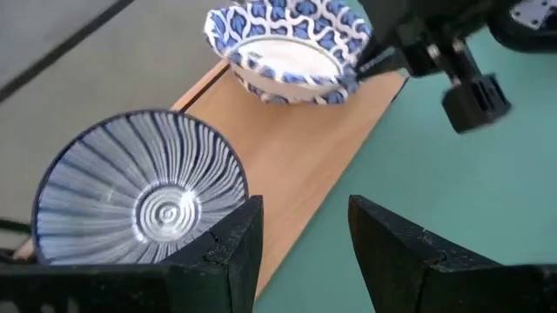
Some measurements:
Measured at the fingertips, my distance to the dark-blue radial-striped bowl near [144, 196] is 5.9 inches.
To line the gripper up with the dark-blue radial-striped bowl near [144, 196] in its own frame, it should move 4.4 inches to the left and 1.6 inches down.
